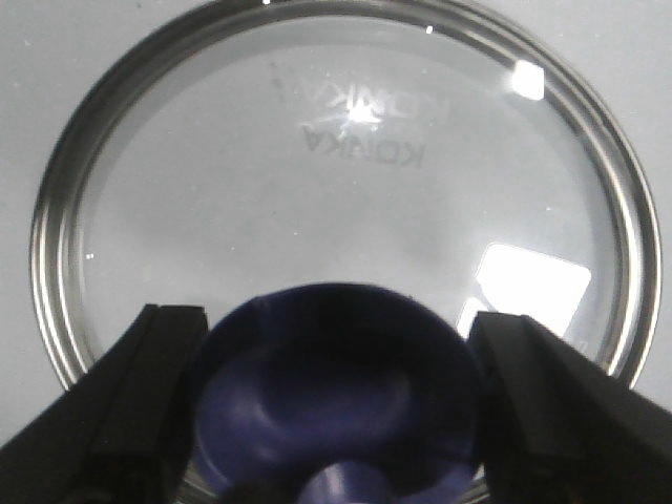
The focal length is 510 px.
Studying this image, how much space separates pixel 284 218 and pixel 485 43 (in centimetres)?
7.2

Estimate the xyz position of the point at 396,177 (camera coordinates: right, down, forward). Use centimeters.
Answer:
(1.7, -1.4, 14.5)

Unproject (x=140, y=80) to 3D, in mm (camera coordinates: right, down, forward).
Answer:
(-53, -40, 139)

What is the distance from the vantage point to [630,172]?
0.14 metres

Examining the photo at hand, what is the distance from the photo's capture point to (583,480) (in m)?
0.07

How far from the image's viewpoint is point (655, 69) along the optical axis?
0.438 feet

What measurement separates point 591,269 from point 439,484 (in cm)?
8.5

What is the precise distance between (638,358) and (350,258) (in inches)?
3.54

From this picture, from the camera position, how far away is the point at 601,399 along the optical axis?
0.08 metres

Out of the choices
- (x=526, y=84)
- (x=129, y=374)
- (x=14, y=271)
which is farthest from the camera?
(x=14, y=271)

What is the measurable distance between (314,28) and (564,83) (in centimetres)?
6.6

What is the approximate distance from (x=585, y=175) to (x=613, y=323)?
0.152 feet

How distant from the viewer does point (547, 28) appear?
0.13 m

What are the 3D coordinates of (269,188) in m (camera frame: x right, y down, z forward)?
(-0.019, -0.011, 0.147)

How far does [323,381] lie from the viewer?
9.4cm

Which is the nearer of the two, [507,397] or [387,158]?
[507,397]

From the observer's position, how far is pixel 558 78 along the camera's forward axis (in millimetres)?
134

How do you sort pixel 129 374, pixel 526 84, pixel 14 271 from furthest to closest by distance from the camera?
pixel 14 271
pixel 526 84
pixel 129 374

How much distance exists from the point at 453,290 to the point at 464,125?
0.05m

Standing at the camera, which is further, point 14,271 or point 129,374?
point 14,271

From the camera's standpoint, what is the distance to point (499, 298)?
0.15m

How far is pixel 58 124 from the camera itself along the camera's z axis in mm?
143
